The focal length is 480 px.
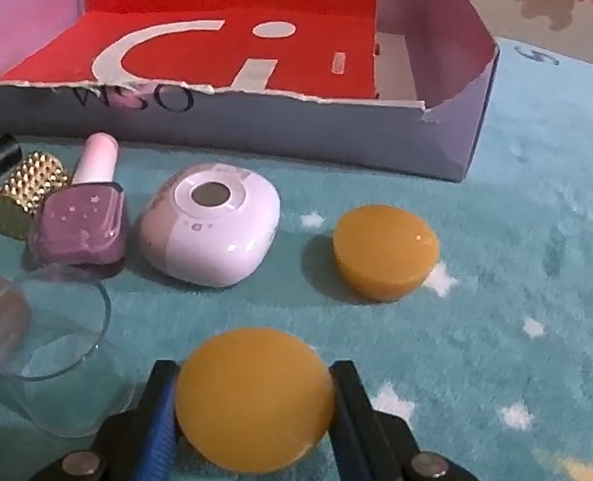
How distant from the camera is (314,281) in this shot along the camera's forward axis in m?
0.170

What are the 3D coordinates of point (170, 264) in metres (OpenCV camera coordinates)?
(-0.041, 0.008, 0.155)

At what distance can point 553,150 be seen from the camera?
252 millimetres

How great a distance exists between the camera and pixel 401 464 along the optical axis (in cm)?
7.8

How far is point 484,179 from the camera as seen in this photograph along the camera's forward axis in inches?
8.78

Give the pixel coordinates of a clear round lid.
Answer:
(47,321)

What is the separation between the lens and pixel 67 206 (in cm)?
16.4

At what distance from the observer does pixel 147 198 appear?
19.7 centimetres

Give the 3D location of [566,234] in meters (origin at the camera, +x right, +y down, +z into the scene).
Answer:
(0.126, -0.003, 0.198)

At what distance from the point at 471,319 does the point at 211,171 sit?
0.108 meters

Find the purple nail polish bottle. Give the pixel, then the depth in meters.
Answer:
(81, 226), 0.158 meters

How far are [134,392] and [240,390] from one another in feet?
0.148

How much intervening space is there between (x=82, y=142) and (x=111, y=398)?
0.147m

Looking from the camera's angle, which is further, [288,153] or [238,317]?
[288,153]

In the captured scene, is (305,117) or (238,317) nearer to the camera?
(238,317)

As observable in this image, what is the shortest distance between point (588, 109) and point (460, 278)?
236 millimetres

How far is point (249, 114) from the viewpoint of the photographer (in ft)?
0.658

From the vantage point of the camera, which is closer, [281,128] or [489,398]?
[489,398]

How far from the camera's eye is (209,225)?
155 mm
